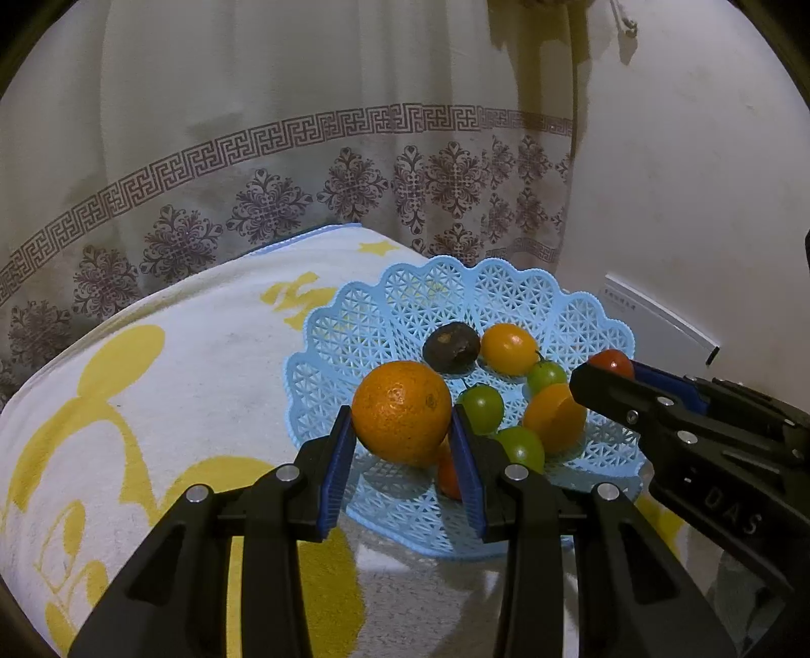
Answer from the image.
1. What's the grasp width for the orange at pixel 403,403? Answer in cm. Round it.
Around 4 centimetres, I'd say.
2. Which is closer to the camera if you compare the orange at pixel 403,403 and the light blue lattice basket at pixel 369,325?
Going with the orange.
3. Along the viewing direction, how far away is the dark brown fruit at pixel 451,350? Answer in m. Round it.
Around 0.21 metres.
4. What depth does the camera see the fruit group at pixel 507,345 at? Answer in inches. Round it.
Depth: 8 inches.
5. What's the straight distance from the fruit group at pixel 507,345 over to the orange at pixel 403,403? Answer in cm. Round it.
About 13 centimetres.
